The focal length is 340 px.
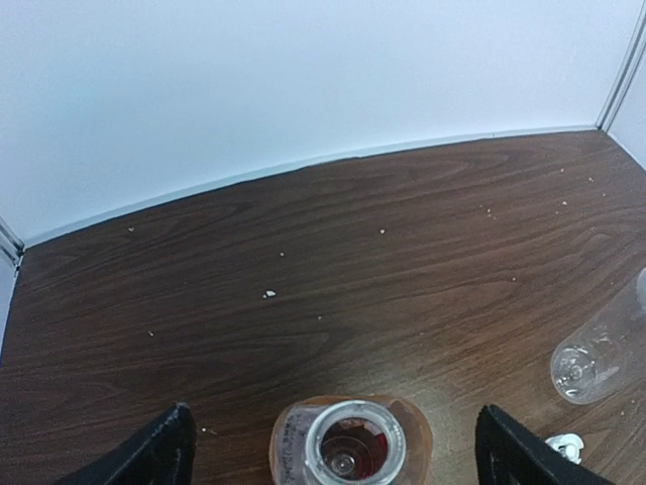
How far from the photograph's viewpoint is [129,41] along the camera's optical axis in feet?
0.874

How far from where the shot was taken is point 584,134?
52.7 centimetres

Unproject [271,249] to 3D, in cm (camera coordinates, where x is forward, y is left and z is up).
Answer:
(35.6, 6.5, 0.4)

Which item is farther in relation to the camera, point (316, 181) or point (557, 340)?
point (316, 181)

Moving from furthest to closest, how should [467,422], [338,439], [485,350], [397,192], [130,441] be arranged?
[397,192] → [485,350] → [467,422] → [338,439] → [130,441]

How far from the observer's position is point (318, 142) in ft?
1.458

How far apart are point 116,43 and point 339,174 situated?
314 mm

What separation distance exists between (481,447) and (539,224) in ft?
1.226

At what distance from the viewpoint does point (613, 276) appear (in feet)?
1.064

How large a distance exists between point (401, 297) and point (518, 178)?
0.899 feet

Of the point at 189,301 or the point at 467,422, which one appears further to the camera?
the point at 189,301

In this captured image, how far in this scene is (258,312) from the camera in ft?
1.018

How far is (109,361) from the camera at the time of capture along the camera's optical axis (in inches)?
10.79

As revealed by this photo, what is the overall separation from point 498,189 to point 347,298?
262mm

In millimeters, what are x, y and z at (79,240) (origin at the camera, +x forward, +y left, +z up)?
(371, 341, 16)

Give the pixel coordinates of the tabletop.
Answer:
(270,293)

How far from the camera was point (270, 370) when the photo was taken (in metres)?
0.276

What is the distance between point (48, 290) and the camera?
0.322m
